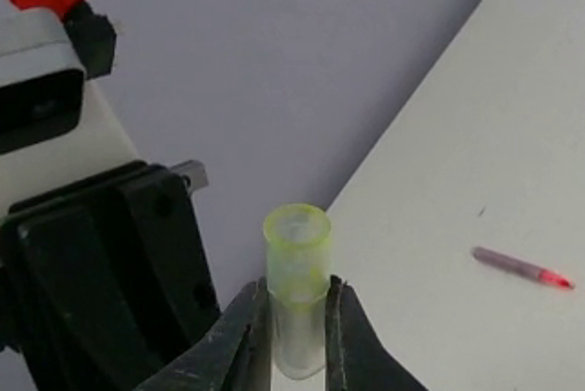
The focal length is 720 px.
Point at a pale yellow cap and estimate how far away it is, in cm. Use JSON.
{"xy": [297, 257], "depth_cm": 13.2}
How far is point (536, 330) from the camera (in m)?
0.541
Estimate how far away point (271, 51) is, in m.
0.782
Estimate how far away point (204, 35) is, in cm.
74.4
